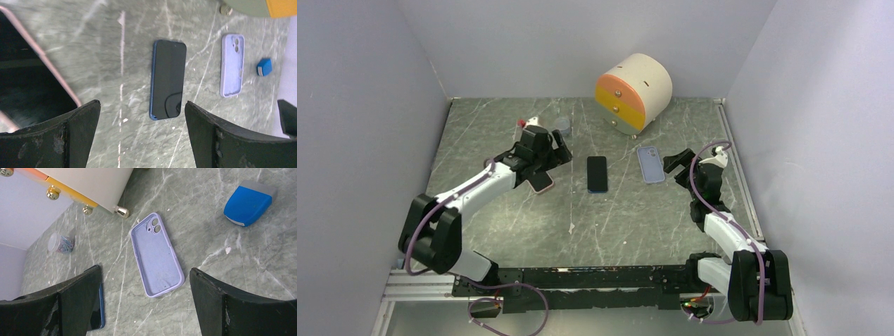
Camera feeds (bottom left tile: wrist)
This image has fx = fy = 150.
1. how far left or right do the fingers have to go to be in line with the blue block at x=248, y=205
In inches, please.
5.1 in right, more or less.
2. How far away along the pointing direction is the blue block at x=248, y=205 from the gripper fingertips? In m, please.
Around 0.087 m to go.
